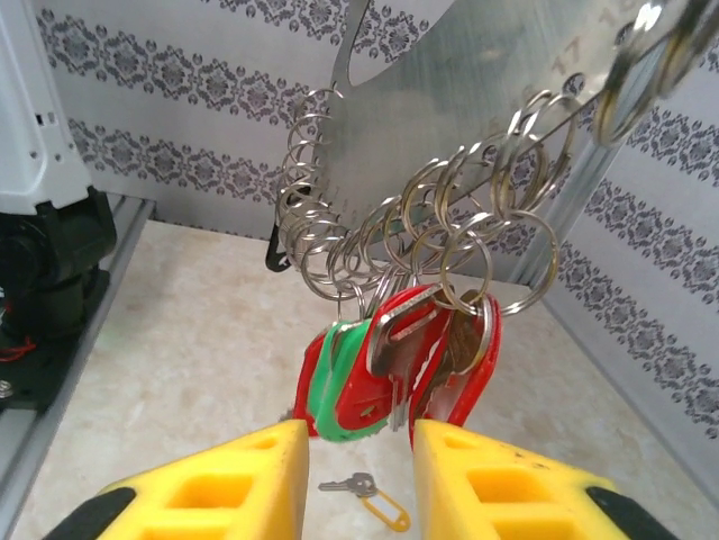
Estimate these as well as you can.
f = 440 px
Robot self-check: advance 4cm in gripper direction; still short of the red-tagged key @ (408, 323)? Write 1 for yes and 0 for no.

0

how far ahead of the gripper tips is the yellow-tagged key @ (380, 505) along its axis

approx. 19.5cm

Compute the distance between the fingertips and the silver key @ (361, 484).

approx. 34.8cm

Could you tell me the side and height adjustment to line the gripper up with the yellow-tagged key @ (380, 505)?

1.9cm to the right / 28.4cm down

With a tolerance of 4.1cm, is the gripper pointed at the red-tagged key @ (408, 323)? Write 1 for yes and 0 for no.

1

